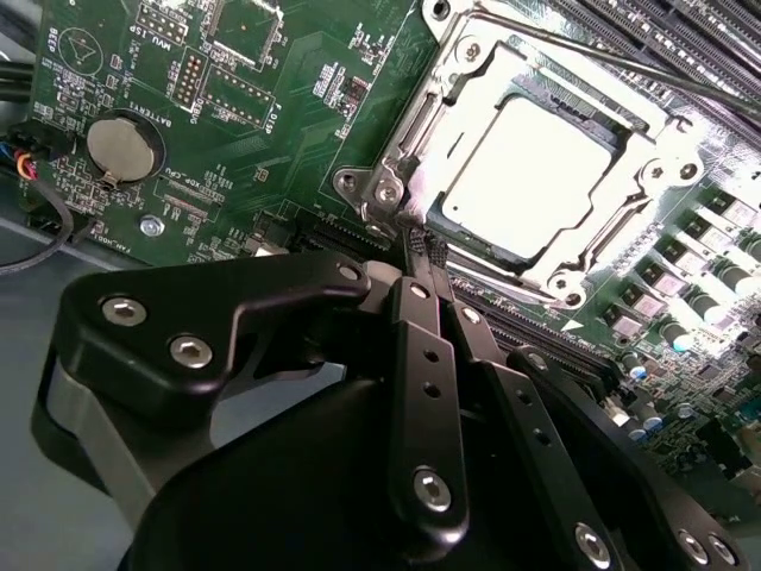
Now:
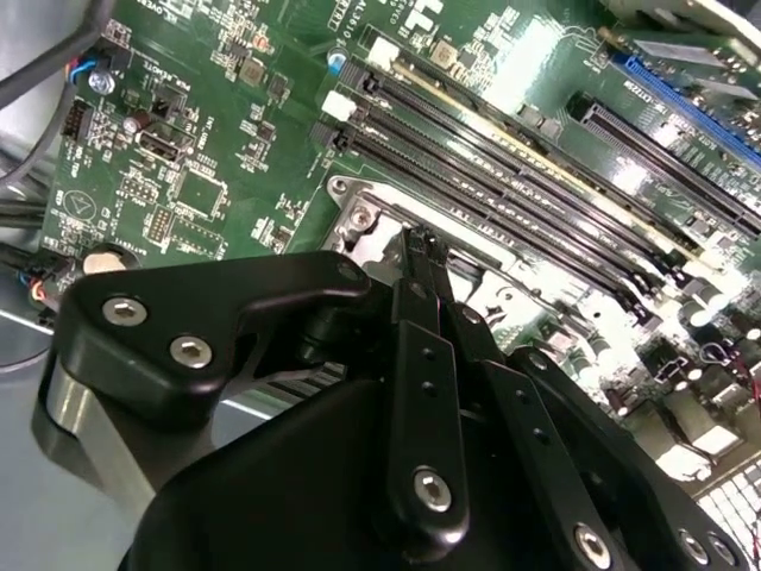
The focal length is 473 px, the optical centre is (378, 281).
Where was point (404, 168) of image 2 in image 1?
out of view
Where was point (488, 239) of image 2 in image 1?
[634, 90]
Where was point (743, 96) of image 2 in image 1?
out of view
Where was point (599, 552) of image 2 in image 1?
on the gripper
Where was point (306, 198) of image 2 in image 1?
[391, 30]
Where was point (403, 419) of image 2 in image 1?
on the gripper
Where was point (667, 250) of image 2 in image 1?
out of view
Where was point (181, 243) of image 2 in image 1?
[218, 107]
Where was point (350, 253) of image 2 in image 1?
[451, 108]
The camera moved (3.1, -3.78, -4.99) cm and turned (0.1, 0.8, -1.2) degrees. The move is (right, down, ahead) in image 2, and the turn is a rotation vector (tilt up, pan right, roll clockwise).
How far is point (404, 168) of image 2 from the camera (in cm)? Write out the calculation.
Match in image 1: out of view, so can't triangulate
Depth by eye ~ 17.1 cm
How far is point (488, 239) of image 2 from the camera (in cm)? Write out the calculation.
Match in image 1: (634, 90)
Lens distortion: small
With the camera's turn undone = (634, 90) rotated by (-0.1, -0.8, 1.2) degrees = (629, 98)
Parallax in x = 629 - 488 = 141 px
Pixels from centre = 629 - 378 = 251 px
Depth = (focal length * move right - pixels from centre * move ahead) / parallax = (473 * 3.1 - 251 * (-4.99)) / 141 = (1466.3 - (-1252.49)) / 141 = 2718.79 / 141 = 19.3 cm
